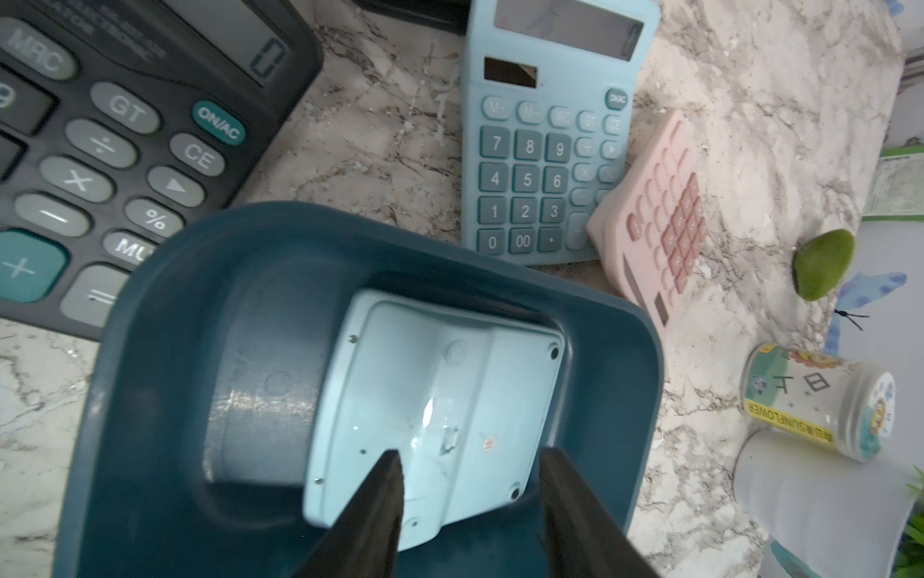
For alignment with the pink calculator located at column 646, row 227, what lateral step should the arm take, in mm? right 117
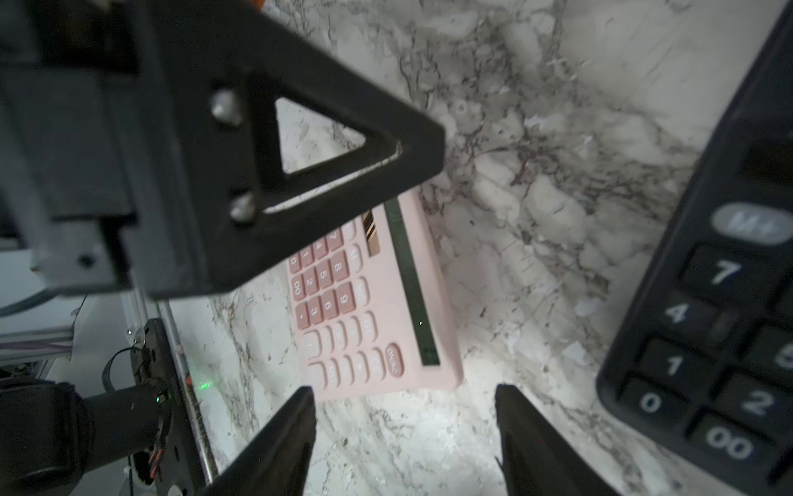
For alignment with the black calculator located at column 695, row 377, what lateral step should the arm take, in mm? right 105
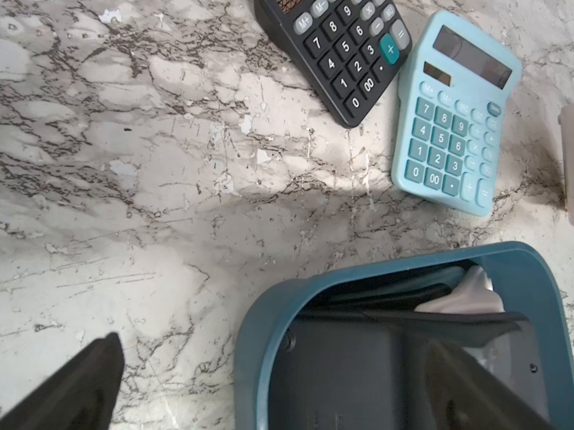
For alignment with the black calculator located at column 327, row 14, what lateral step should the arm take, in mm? right 42
